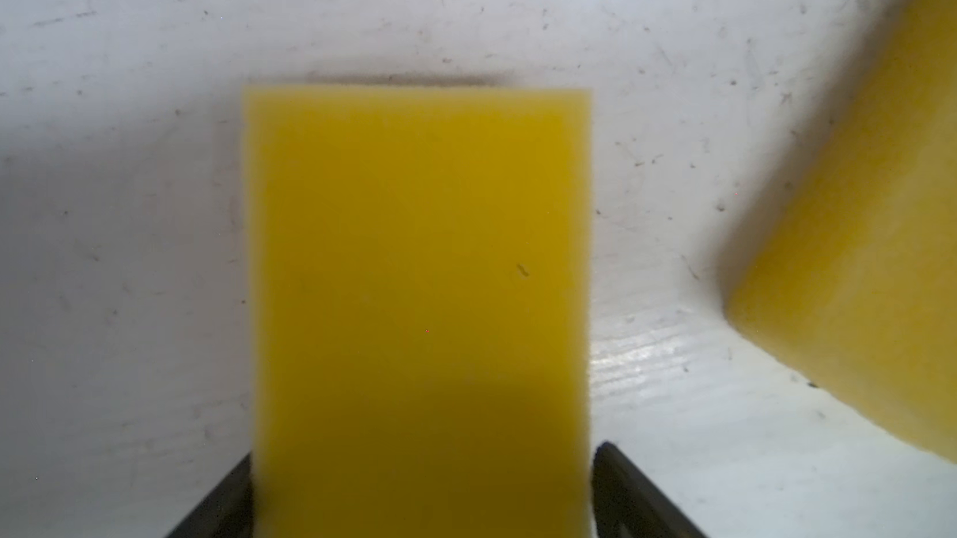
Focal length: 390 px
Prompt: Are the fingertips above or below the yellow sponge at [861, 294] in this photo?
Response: below

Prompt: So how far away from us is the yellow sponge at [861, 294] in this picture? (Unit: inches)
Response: about 3.3 in

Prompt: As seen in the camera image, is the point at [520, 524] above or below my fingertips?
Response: below

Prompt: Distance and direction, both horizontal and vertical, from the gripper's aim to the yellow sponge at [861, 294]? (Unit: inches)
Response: 3.7 in to the right; 1.6 in up

